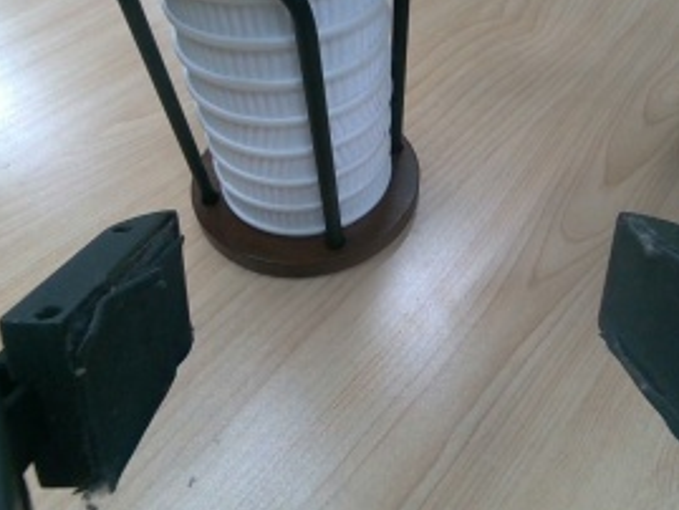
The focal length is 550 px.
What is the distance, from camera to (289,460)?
0.19 m

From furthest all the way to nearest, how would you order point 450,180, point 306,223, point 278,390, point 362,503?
point 450,180 > point 306,223 > point 278,390 > point 362,503

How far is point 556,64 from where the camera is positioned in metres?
0.32

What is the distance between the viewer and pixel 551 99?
301mm

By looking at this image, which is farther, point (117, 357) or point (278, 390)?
point (278, 390)

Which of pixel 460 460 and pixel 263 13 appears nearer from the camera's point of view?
pixel 263 13

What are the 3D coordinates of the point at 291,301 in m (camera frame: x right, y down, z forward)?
(-0.020, 0.020, 0.231)

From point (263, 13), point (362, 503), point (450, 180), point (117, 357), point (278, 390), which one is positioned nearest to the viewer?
point (117, 357)

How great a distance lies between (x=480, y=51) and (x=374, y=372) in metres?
0.22

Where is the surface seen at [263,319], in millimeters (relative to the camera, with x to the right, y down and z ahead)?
(-31, 26, 226)

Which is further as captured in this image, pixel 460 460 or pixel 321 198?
pixel 321 198

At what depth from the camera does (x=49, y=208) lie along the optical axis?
27.5 centimetres

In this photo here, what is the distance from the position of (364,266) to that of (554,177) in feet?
0.35

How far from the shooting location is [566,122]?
28.8cm

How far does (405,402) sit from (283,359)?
5.0 cm

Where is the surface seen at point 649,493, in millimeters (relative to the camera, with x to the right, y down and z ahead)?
(102, 78, 175)

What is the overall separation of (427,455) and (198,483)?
0.259 feet

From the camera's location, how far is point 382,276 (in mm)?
235

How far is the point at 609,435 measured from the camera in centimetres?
18.7

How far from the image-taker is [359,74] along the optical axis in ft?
0.62

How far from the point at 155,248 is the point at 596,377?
0.17 meters

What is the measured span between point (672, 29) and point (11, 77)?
1.378 feet

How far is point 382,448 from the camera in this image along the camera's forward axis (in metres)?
0.19
